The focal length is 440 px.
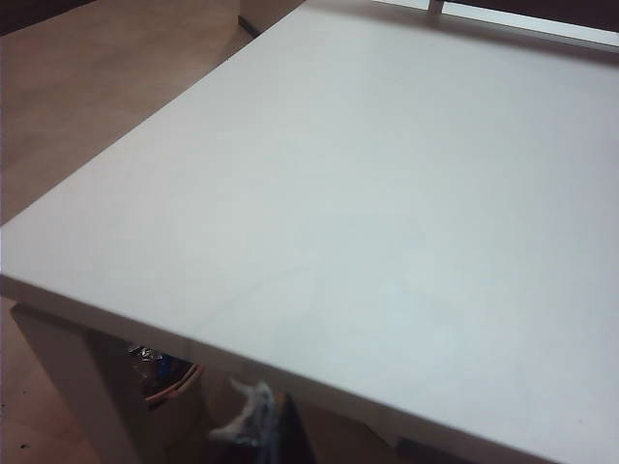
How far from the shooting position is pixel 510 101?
47.4 cm

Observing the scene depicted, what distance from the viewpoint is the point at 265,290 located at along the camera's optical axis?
0.835 ft

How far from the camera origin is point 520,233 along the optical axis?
1.021 feet

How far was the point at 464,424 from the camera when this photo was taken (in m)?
0.205

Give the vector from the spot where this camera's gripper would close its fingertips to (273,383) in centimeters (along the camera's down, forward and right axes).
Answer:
(3.9, 12.9, -1.3)

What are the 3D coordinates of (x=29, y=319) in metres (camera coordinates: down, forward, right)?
(0.054, 0.277, -0.181)

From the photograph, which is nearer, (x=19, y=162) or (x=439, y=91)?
(x=439, y=91)

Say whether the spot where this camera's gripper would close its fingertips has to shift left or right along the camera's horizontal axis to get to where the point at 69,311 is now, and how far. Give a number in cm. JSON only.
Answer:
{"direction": "left", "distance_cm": 13.1}

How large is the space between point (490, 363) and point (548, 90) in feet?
1.300

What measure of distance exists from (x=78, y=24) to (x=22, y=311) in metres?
2.637

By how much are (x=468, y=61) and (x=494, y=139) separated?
7.56 inches

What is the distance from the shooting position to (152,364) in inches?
29.02

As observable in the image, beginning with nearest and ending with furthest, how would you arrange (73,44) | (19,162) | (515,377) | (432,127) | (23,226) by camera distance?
(515,377) → (23,226) → (432,127) → (19,162) → (73,44)

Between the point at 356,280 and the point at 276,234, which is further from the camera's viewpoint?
the point at 276,234

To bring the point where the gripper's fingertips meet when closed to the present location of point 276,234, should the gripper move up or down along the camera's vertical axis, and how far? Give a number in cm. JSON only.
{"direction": "up", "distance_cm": 3.7}

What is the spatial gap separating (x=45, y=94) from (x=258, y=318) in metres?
1.974

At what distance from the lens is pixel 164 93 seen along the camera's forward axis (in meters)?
1.872

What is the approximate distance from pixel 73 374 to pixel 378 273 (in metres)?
0.224

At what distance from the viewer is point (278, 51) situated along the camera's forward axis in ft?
1.719

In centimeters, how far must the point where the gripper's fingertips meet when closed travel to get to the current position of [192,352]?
15.0

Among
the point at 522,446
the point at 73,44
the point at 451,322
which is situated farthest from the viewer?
the point at 73,44

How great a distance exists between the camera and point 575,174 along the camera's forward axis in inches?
14.75

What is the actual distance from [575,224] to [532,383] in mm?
152

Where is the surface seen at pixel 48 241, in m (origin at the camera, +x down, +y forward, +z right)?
(0.005, 0.269, -0.164)

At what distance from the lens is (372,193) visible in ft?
1.087

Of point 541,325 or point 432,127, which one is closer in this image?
point 541,325

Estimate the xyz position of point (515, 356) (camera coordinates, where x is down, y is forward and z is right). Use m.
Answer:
(0.066, 0.235, 0.105)
